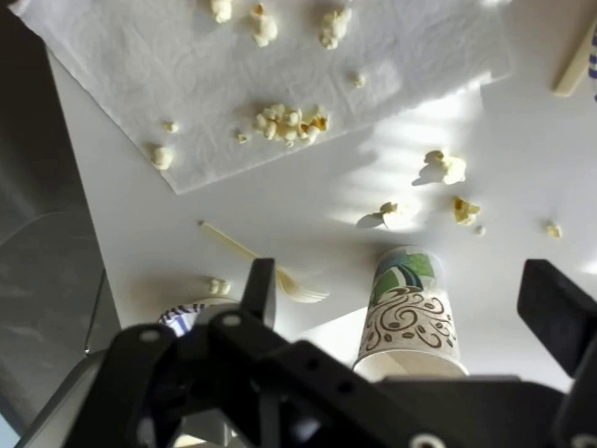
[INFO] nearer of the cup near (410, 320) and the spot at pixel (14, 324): The cup near (410, 320).
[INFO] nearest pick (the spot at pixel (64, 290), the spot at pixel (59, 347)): The spot at pixel (64, 290).
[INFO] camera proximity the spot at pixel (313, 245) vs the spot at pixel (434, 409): The spot at pixel (434, 409).
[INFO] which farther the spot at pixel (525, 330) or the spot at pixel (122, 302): The spot at pixel (122, 302).
